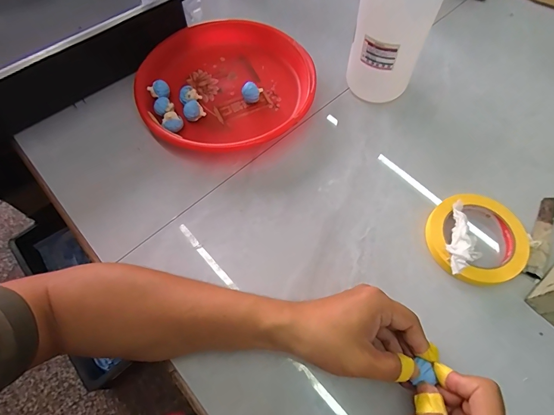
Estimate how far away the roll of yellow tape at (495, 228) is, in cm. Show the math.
Edges: (425, 239), (528, 239)
Real size ≈ 12.2 cm
Size in pixels = 528 − 425 = 103 px
Focal length ≈ 340 px
Distance from the camera = focal length × real size / size in pixels = 340 × 12.2 / 103 = 40.3 cm
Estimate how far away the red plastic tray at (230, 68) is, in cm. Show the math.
Edges: (133, 85), (316, 85)
Real size ≈ 27.3 cm
Size in pixels = 316 − 133 = 183 px
Distance from the camera = focal length × real size / size in pixels = 340 × 27.3 / 183 = 50.7 cm
